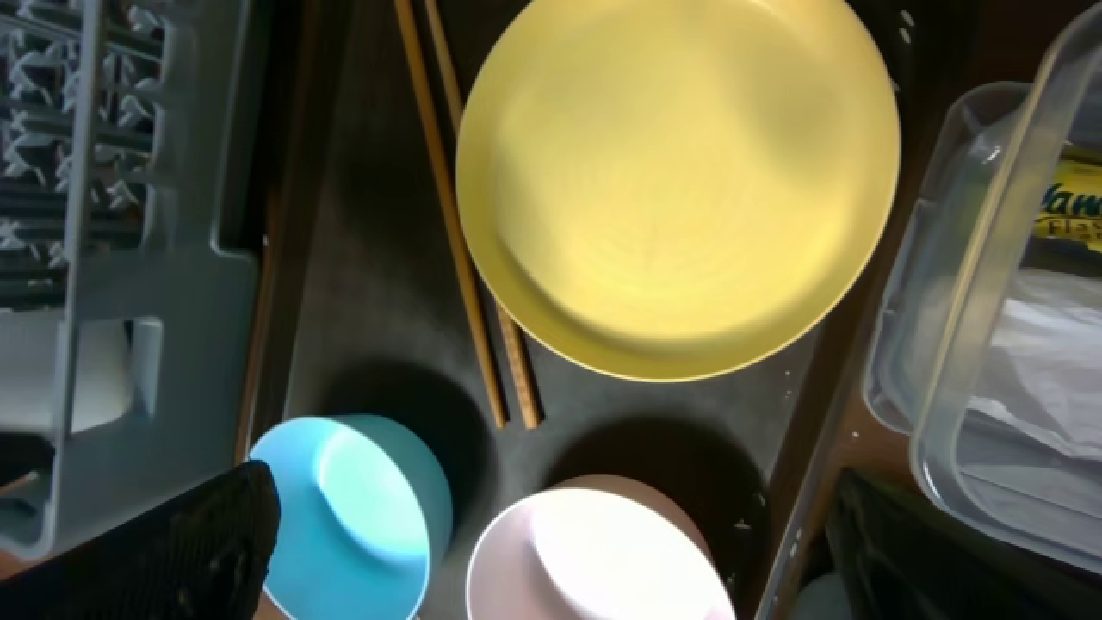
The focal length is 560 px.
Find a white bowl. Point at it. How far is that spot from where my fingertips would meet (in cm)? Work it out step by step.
Where the fingertips would meet: at (544, 513), depth ≈ 9.5 cm
White bowl: at (591, 551), depth ≈ 27.6 cm
Forward = object depth − fingertip depth = 27.6 − 9.5 = 18.1 cm
Right of the fingertips ≈ 2.3 cm
Down from the fingertips ≈ 8.6 cm
Total distance = √(forward² + right² + down²) = √(18.1² + 2.3² + 8.6²) = 20.2 cm
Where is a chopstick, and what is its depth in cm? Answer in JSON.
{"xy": [419, 74], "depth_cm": 28.6}
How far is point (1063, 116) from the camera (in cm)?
13.0
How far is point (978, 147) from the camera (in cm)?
20.6
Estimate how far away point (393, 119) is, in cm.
29.7
